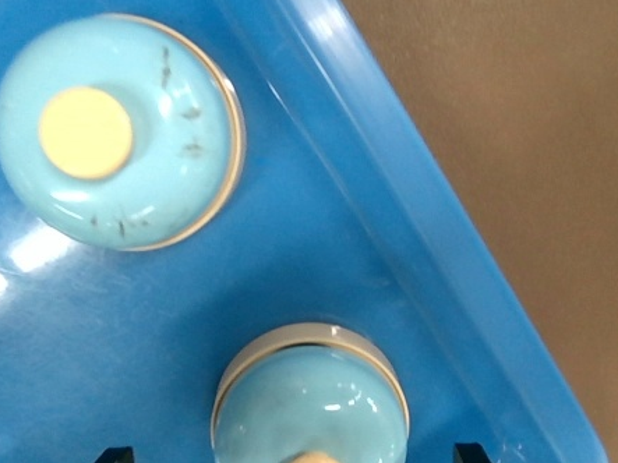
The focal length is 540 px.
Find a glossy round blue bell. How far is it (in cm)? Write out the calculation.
Pixel: (309, 416)
Edge pixels: (211, 431), (408, 431)
Apparent size = 408 - 211 = 197 px
Real size ≈ 5.9 cm
Depth = focal length * real size / apparent size = 540 * 5.9 / 197 = 16.2 cm
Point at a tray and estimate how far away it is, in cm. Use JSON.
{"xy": [36, 350], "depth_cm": 17.6}
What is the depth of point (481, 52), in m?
0.17
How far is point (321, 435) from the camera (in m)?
0.15
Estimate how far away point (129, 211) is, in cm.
13.1
